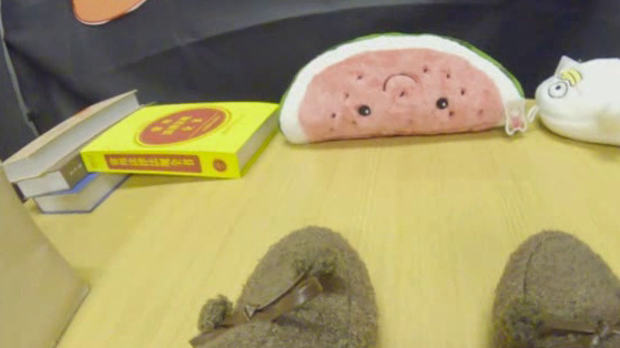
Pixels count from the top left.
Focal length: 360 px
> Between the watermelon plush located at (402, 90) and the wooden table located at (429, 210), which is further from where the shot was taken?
The watermelon plush is deeper.
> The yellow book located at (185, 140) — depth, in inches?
I'd estimate 17.3 inches.
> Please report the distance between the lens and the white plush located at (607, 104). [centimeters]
The depth is 31.1 centimeters.
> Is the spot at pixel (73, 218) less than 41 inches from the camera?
yes
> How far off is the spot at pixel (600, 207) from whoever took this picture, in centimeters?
It's 25.1 centimeters away.
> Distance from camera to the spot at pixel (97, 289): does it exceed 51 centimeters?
no
